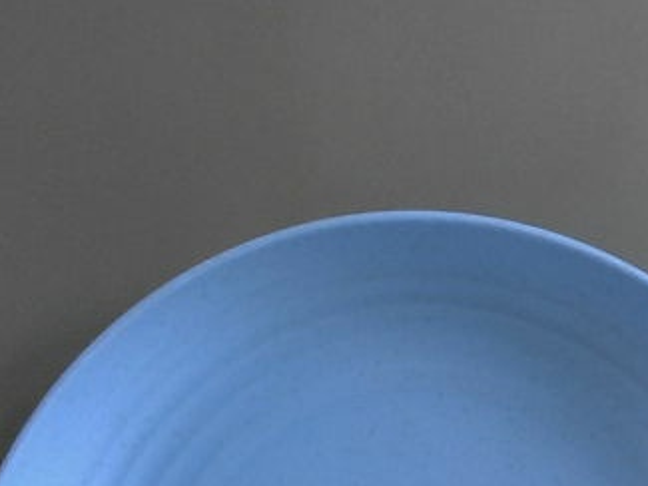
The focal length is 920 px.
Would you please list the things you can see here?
I can see a blue plate or shallow bowl and a plain grey surface.
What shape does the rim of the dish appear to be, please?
Curved, apparently round
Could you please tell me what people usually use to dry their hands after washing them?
A towel
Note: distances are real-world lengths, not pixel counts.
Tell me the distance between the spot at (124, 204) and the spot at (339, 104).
69 mm.
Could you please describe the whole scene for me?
Part of a blue dish, like a plate or shallow bowl, fills the lower part of the view. It has a smooth raised rim and faint rings on its inside. Behind it is a plain grey surface with nothing else on it.
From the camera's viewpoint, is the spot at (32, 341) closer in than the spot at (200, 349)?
Nope.
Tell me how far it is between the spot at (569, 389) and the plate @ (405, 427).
44 mm.
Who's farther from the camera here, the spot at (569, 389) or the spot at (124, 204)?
The spot at (124, 204).
